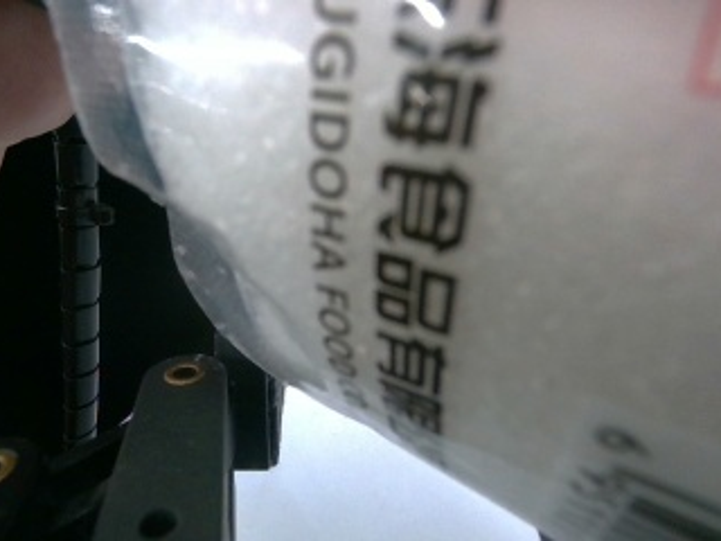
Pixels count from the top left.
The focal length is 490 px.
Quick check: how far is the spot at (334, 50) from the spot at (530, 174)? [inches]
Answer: 1.0 inches
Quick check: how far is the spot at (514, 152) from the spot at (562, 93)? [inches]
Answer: 0.3 inches
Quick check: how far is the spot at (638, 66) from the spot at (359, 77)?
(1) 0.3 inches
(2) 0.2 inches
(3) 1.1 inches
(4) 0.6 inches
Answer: 3
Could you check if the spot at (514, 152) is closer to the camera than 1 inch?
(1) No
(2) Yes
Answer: 1
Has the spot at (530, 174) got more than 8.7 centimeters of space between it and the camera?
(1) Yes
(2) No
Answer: 2
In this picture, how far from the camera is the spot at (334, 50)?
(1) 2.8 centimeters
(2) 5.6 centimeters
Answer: 2
